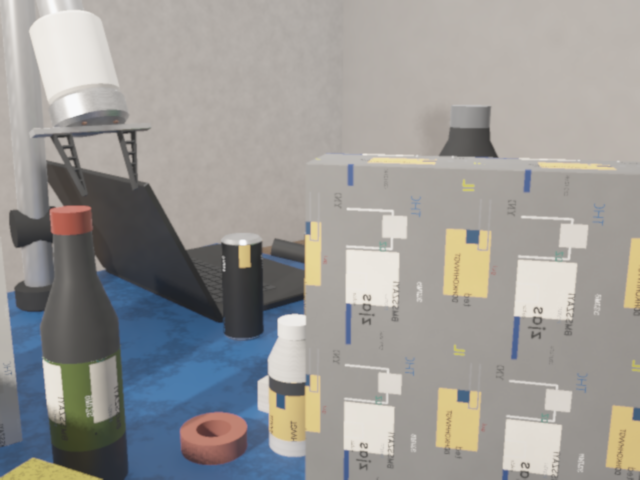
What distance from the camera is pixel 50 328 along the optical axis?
0.518 metres

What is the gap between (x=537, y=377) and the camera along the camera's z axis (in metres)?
0.366

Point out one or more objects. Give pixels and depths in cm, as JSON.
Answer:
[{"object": "bottle", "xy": [82, 356], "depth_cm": 52.0}]

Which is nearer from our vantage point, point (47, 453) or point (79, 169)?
point (47, 453)

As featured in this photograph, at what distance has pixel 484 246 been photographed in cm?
35.6

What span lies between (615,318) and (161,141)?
11.166 feet

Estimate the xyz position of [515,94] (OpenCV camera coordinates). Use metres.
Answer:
(0.977, -0.727, 3.357)

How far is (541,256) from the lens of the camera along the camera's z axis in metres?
0.351

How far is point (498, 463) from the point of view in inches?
15.04

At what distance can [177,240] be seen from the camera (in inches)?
33.98

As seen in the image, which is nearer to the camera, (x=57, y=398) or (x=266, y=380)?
(x=57, y=398)

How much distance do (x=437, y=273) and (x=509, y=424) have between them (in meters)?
0.095

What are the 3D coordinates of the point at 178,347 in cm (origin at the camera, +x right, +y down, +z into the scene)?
(-17.9, 13.6, 85.0)

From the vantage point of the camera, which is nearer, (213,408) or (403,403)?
(403,403)

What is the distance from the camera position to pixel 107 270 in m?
1.176

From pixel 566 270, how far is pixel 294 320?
11.68 inches

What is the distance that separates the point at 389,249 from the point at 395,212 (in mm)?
21

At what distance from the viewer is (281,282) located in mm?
1087
